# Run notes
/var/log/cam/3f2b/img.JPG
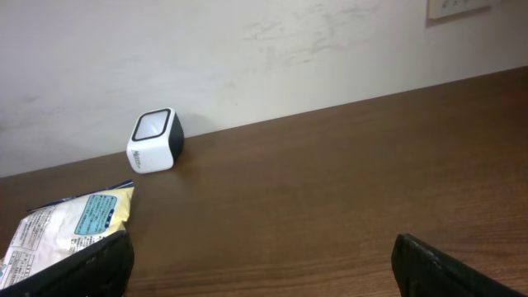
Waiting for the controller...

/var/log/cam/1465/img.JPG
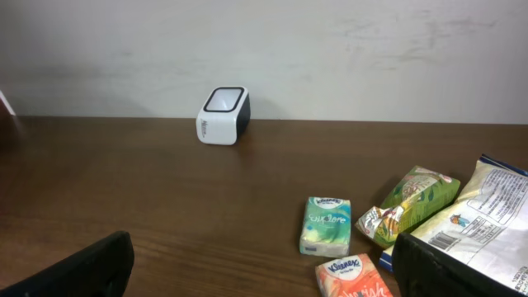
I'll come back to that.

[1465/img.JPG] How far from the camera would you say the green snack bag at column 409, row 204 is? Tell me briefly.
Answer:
Around 27.7cm.
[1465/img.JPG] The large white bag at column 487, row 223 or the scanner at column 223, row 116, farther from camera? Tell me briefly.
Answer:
The scanner is farther.
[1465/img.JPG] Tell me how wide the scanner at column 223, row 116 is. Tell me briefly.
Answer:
11.6cm or so.
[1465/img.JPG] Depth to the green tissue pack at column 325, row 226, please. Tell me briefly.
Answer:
Looks like 29.7cm.
